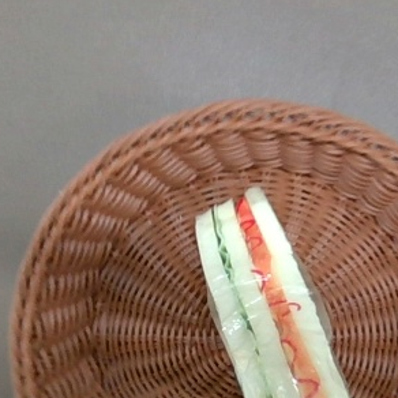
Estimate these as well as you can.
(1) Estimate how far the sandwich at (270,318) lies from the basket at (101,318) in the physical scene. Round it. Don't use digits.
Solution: six inches
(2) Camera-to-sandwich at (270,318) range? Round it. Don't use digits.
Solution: ten inches
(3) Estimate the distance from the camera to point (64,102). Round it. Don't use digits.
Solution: fifteen inches
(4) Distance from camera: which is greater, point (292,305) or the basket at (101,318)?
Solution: the basket at (101,318)
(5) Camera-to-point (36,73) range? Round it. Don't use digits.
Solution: fifteen inches
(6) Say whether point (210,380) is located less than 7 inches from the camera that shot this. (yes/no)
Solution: no
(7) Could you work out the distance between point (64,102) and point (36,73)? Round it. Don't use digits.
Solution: one inch
